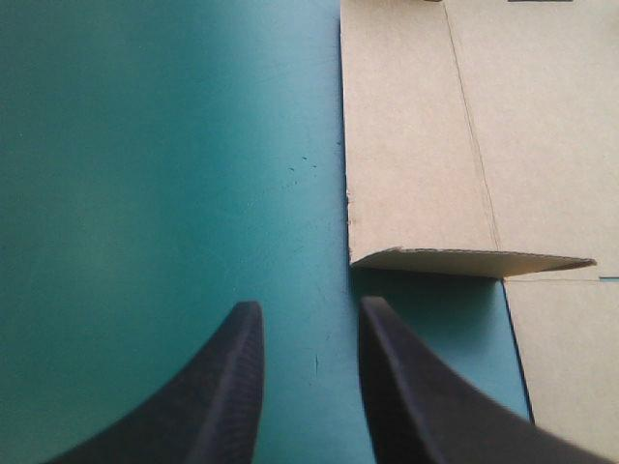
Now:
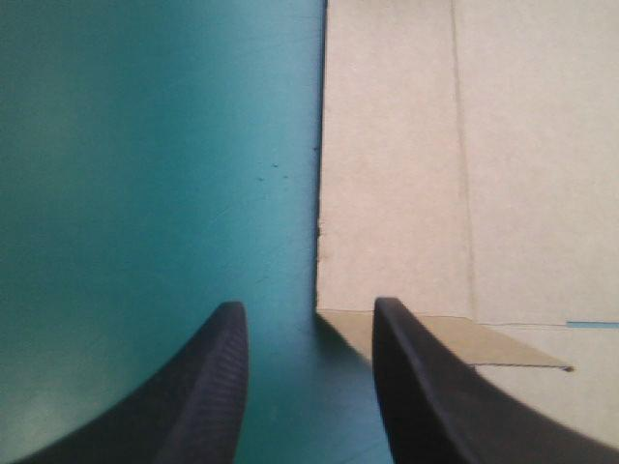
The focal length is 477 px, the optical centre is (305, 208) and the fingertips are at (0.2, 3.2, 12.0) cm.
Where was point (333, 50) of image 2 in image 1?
[348, 63]
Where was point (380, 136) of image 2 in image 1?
[396, 126]
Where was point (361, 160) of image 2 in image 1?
[381, 145]
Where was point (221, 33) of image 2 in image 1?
[252, 62]
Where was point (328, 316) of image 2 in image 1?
[362, 263]
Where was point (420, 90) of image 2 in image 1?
[428, 91]
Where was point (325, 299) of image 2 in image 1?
[357, 253]
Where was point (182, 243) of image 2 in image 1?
[226, 222]
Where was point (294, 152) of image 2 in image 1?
[321, 147]
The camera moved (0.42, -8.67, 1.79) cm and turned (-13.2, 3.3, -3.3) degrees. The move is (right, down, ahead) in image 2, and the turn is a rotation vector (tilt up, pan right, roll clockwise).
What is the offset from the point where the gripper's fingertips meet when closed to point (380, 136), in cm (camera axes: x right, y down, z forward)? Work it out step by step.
Match in image 1: (396, 126)
Lens distortion: small
Without the rotation = (396, 126) rotated by (13.2, -3.3, 3.3) degrees = (381, 13)
Shift in y = 13 − 136 = -123 px
Pixels from centre = 13 − 208 = -195 px
Depth = (focal length × move down − pixels from centre × move ahead) / shift = (477 × (-8.67) − (-195) × 1.79) / (-123) = (-4135.59 − (-349.05)) / (-123) = -3786.54 / (-123) = 30.8 cm
Right of the camera = (x − centre x) × depth / focal length = (380 − 305) × 30.8 / 477 = 4.8 cm
Down from the camera = (y − centre y) × depth / focal length = (136 − 208) × 30.8 / 477 = -4.6 cm
Offset = (right, down, depth) − fingertips = (4.8, -4.6, 30.8) − (0.2, 3.2, 12.0) = (4.6, -7.8, 18.8) cm
If I closed now, would that point be between the fingertips? no
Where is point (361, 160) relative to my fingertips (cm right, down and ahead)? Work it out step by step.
Match in image 1: (381, 145)
Lens distortion: small
Without the rotation = (381, 145) rotated by (13.2, -3.3, 3.3) degrees = (364, 33)
Shift in y = 33 − 160 = -127 px
Pixels from centre = 33 − 208 = -175 px
Depth = (focal length × move down − pixels from centre × move ahead) / shift = (477 × (-8.67) − (-175) × 1.79) / (-127) = (-4135.59 − (-313.25)) / (-127) = -3822.34 / (-127) = 30.1 cm
Right of the camera = (x − centre x) × depth / focal length = (361 − 305) × 30.1 / 477 = 3.5 cm
Down from the camera = (y − centre y) × depth / focal length = (160 − 208) × 30.1 / 477 = -3.0 cm
Offset = (right, down, depth) − fingertips = (3.5, -3.0, 30.1) − (0.2, 3.2, 12.0) = (3.3, -6.2, 18.1) cm
If I closed now, would that point be between the fingertips? no
